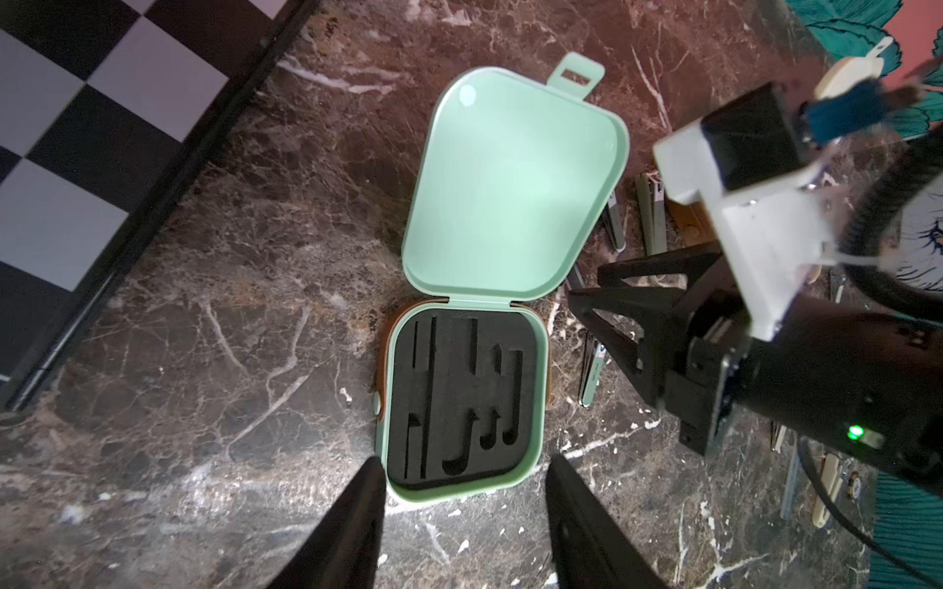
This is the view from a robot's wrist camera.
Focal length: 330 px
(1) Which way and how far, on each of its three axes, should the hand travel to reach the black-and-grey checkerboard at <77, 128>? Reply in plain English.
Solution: About 13.9 cm to the left, 8.2 cm up and 6.7 cm forward.
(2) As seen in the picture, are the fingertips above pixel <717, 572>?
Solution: Yes.
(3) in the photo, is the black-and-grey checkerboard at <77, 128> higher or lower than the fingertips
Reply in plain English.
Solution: The black-and-grey checkerboard at <77, 128> is higher in the photo.
